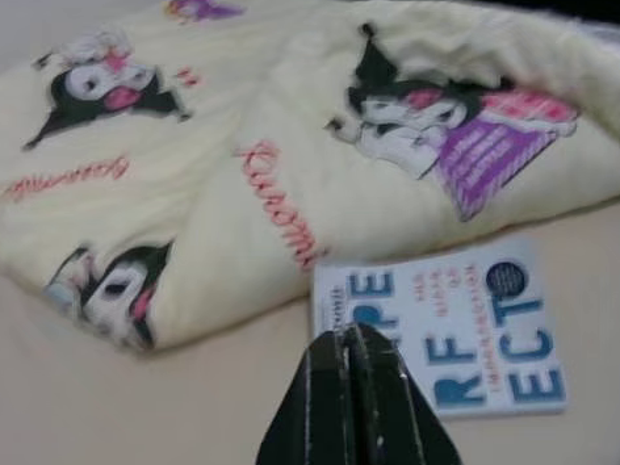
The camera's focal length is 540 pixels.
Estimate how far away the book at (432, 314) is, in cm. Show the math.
True span ≈ 14.5 cm
Edge pixels: (424, 258), (449, 416)
Apparent span = √((449 - 424)² + (416 - 258)²) = 160 px
Depth = focal length × true span / apparent span = 540 × 14.5 / 160 = 48.9 cm
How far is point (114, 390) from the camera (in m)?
0.479
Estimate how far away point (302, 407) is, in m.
0.081
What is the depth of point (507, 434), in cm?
42.1
